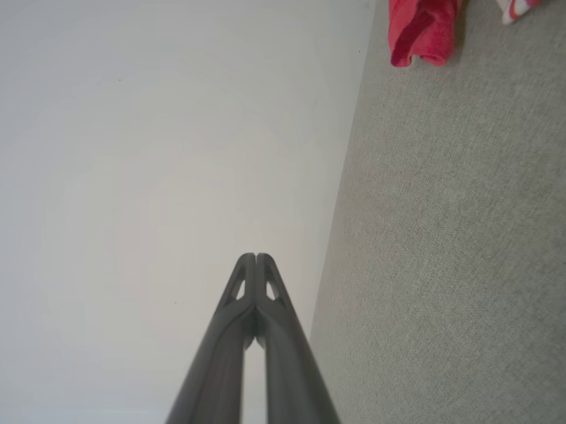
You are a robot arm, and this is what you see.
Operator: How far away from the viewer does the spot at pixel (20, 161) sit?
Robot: 478 millimetres
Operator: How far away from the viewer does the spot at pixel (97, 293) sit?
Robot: 611 millimetres
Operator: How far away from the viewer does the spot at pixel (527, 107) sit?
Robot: 140 millimetres
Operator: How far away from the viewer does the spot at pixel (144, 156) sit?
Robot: 517 millimetres
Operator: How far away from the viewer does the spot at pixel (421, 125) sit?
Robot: 217 millimetres
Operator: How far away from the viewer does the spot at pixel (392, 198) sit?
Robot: 255 millimetres
